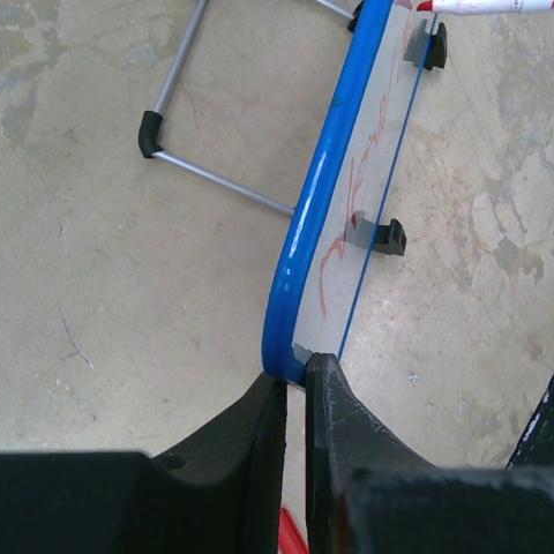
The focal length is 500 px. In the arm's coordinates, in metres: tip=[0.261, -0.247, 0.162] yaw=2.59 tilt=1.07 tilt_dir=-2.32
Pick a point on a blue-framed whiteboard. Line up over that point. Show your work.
Blue-framed whiteboard: pixel (294, 335)
Going straight down, the gripper lands at: (230, 370)
Error right in the picture ≈ -0.017 m (as if seen from straight overhead; perspective puts the point's pixel right of the landing spot)
Error up in the picture ≈ 0.003 m
Picture right, in the arm's axes = (cos(yaw), sin(yaw)) = (cos(2.59), sin(2.59)) = (-0.852, 0.524)
Picture up, in the arm's axes = (-sin(yaw), cos(yaw)) = (-0.524, -0.852)
Move = error right × picture right + error up × picture up = -0.017 × (-0.852, 0.524) + 0.003 × (-0.524, -0.852) = (0.013, -0.011) m
Goal = tip + move = (0.261, -0.247) + (0.013, -0.011) = (0.274, -0.258) m
Distance to move = √(0.013² + (-0.011)²) = 0.017 m
Lined up to begin with (within 0.02 m)? 0.017 < 0.02, so yes
